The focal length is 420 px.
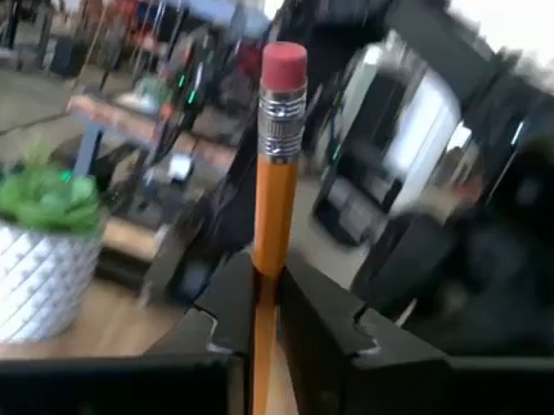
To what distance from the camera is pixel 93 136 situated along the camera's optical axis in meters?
1.488

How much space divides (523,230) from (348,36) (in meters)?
0.274

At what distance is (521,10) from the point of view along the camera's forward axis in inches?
130.01

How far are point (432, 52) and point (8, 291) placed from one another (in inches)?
17.61

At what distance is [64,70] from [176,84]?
4.260 metres

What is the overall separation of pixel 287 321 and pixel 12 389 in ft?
0.210

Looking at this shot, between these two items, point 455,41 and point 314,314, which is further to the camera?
point 455,41

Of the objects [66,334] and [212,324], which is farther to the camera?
[66,334]

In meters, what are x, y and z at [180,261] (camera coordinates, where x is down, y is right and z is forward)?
(0.075, -0.135, 0.573)

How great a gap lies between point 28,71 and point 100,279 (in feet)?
18.715

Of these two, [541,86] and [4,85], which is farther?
[4,85]

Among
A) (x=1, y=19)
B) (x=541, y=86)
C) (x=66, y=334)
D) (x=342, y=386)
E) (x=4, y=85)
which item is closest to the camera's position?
(x=342, y=386)

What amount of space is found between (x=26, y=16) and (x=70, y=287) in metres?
5.879

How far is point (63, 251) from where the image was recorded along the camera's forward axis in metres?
0.378

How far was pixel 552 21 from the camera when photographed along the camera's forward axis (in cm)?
327.7

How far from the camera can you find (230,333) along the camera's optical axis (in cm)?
6.5

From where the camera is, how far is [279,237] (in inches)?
3.67

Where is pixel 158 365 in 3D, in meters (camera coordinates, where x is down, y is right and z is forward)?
(0.013, -0.010, 0.035)

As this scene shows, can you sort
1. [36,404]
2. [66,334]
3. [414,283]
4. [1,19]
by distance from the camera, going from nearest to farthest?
1. [36,404]
2. [414,283]
3. [66,334]
4. [1,19]

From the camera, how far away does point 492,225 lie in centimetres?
24.0

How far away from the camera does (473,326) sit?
218mm

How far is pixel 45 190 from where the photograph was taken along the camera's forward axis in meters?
0.375

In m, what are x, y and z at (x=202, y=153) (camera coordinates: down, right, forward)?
(-0.199, -0.277, 1.516)
